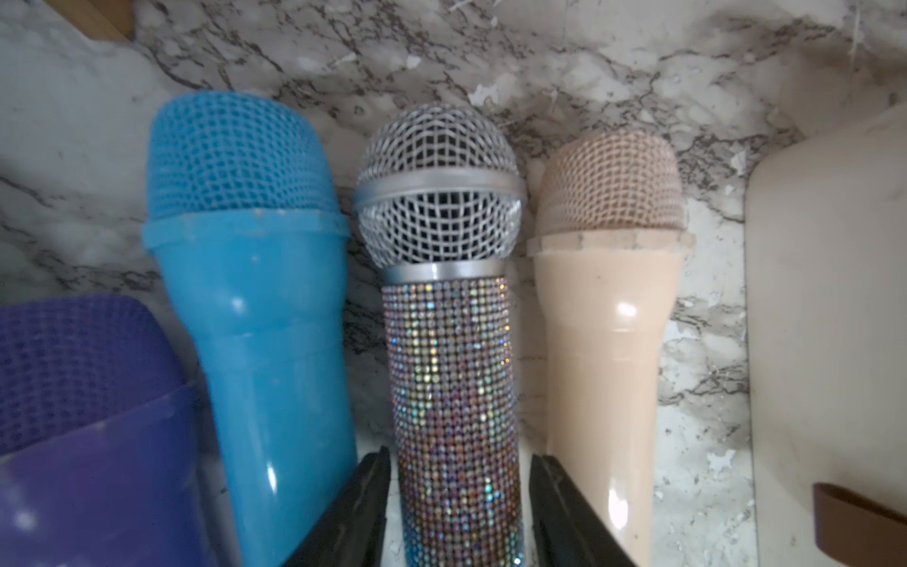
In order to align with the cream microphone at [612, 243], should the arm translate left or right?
Right.

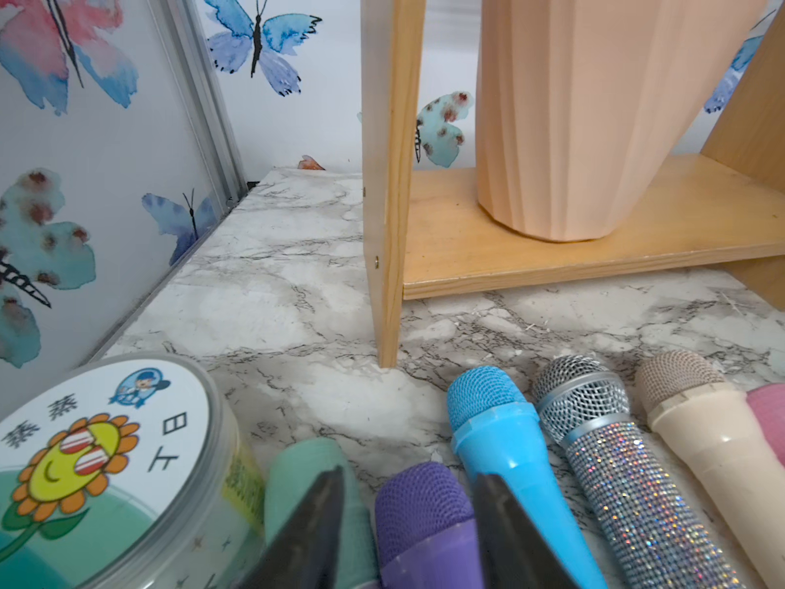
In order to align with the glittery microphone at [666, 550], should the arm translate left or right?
Right.

